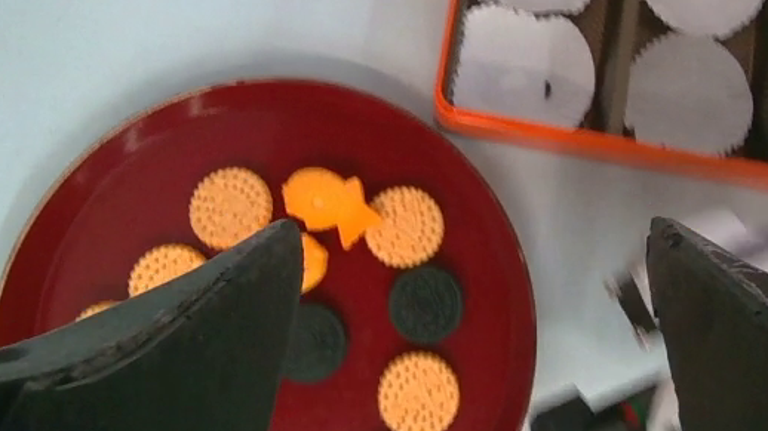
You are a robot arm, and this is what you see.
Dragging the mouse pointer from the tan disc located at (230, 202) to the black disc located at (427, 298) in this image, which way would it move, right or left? right
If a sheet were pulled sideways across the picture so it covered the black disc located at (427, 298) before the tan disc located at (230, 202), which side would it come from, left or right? right
